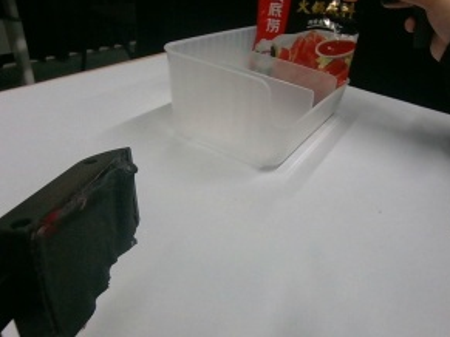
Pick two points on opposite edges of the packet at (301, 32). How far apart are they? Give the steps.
True size ≈ 13.6 cm
Endpoints: (257, 29), (357, 37)
Size in pixels = √((357 − 257)² + (37 − 29)²) = 100 px
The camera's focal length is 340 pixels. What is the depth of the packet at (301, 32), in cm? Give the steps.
Distance = focal length × true size ÷ size in pixels = 340 × 13.6 ÷ 100 = 46.2 cm
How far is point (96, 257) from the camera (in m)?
0.074
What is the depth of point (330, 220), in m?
0.283
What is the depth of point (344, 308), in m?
0.213
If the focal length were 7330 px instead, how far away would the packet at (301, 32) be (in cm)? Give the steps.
Distance = focal length × true size ÷ size in pixels = 7330 × 13.6 ÷ 100 = 996.9 cm
